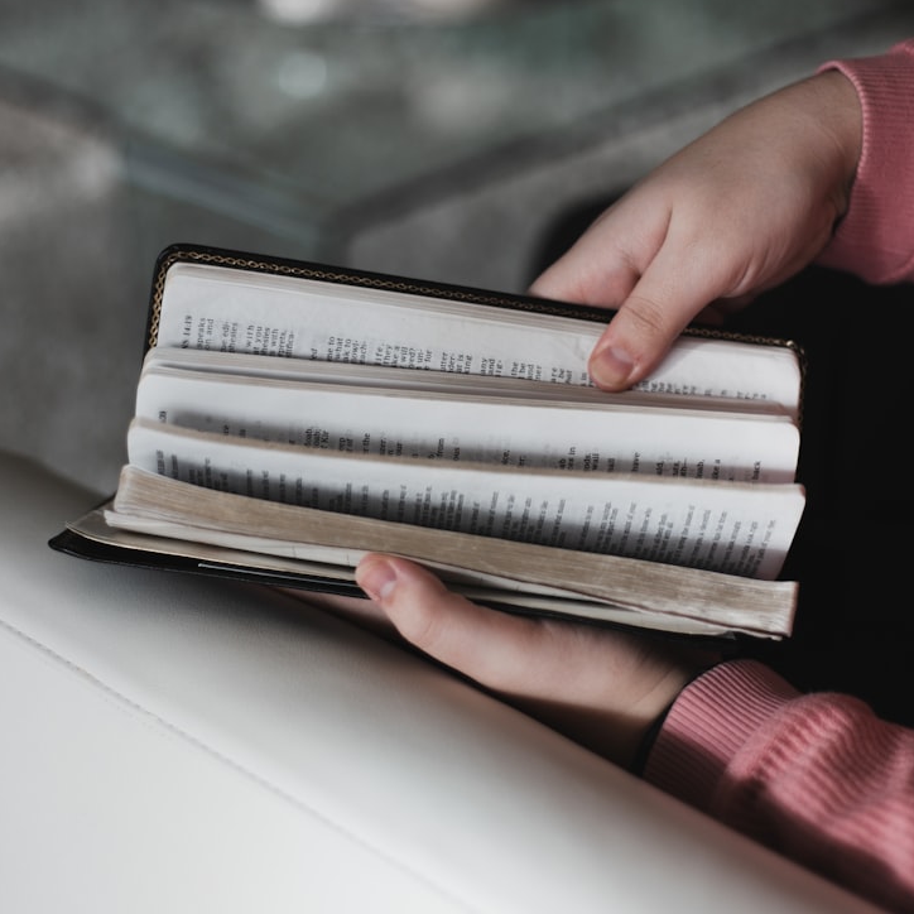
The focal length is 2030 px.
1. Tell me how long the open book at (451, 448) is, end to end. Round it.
8 inches
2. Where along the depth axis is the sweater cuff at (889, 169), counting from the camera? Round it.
27 inches
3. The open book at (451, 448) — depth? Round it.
23 inches
